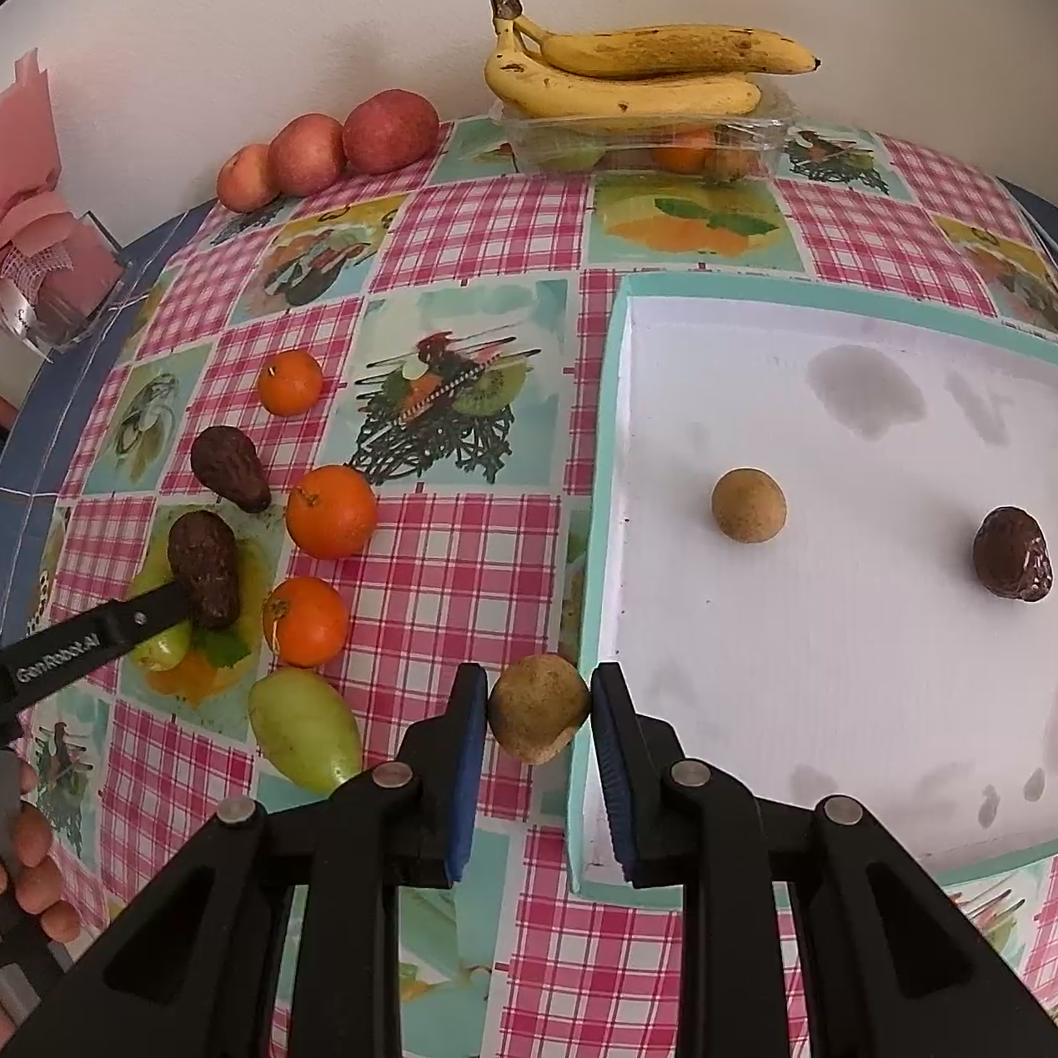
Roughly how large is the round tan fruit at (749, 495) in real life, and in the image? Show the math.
Actual span ≈ 2.6 cm
Endpoints: (749, 468), (749, 544)
Span in the image = 544 - 468 = 76 px
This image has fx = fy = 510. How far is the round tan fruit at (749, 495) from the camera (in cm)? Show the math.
Distance = focal length × actual span / span in the image = 510 × 2.6 / 76 = 17.4 cm
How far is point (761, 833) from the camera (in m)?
0.062
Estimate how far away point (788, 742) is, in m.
0.153
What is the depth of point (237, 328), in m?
0.287
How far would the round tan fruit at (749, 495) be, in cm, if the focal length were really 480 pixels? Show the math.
Distance = focal length × actual span / span in the image = 480 × 2.6 / 76 = 16.4 cm
